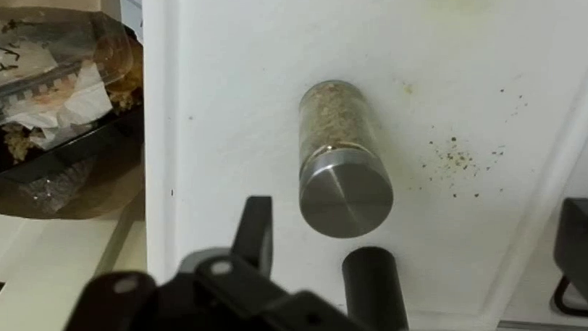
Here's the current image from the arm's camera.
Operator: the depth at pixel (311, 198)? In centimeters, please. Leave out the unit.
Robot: 24.6
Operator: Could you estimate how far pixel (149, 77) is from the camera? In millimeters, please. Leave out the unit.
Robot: 322
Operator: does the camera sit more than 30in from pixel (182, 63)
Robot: no
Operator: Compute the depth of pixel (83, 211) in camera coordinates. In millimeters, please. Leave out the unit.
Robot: 601
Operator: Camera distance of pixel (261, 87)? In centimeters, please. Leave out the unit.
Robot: 32.2
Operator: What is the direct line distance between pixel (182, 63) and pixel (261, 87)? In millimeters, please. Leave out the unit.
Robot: 48
